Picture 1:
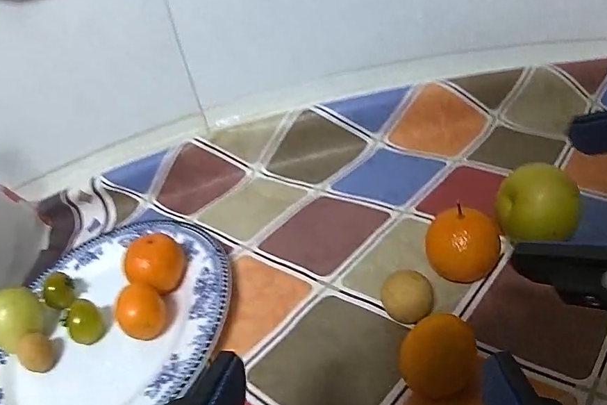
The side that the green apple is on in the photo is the right.
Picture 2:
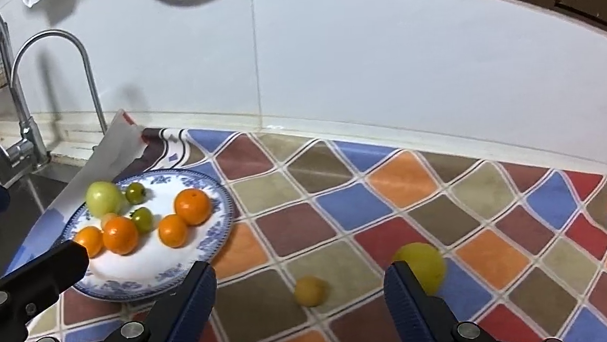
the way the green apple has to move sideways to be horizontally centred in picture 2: right.
